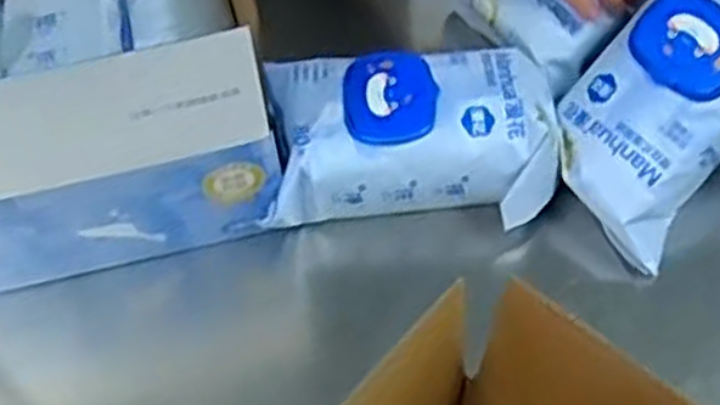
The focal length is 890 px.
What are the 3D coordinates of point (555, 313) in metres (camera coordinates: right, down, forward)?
(0.085, 0.048, 0.383)

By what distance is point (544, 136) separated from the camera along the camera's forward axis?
0.597 m

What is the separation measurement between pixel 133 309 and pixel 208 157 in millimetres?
192

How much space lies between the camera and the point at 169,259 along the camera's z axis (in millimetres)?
650

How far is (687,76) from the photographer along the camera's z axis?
1.931ft

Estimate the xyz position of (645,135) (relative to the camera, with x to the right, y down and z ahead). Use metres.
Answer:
(0.195, -0.046, 0.597)

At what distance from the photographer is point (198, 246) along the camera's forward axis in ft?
2.093

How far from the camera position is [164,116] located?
1.704 feet

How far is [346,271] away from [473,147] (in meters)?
0.174

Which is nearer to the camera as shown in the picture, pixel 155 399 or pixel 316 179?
pixel 316 179

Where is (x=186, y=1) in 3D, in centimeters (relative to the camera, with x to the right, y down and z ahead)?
(-11.4, -13.2, 59.7)

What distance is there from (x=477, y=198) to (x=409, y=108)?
0.080 m

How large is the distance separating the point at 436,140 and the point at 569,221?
0.134 metres

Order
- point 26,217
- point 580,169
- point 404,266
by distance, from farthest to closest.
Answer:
1. point 404,266
2. point 580,169
3. point 26,217

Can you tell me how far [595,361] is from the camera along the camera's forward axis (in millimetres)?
380

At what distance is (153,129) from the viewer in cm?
52.3

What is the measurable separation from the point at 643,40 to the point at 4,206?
429 millimetres

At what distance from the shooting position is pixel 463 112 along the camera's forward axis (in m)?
0.602

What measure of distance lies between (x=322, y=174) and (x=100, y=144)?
0.496 ft

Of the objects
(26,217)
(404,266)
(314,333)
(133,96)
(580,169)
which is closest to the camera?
(133,96)

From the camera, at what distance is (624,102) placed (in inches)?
23.75

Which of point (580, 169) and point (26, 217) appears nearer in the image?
point (26, 217)

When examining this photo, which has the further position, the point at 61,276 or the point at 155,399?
the point at 155,399
